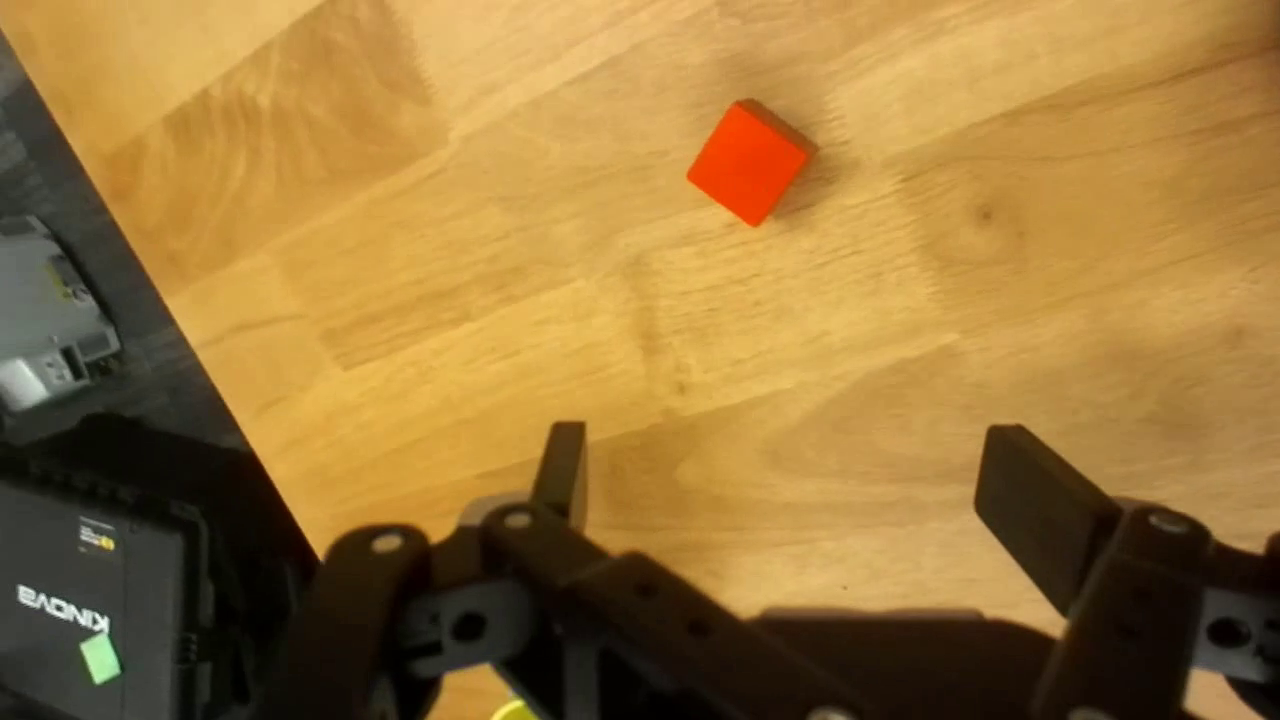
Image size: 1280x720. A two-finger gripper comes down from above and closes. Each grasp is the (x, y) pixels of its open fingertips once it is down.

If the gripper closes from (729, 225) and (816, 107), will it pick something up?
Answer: Yes

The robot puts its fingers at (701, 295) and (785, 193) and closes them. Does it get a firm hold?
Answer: No

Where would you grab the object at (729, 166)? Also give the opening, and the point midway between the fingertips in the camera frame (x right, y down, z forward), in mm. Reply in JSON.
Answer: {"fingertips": [[698, 116], [815, 201]], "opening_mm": 56, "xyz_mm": [44, -80, 282]}

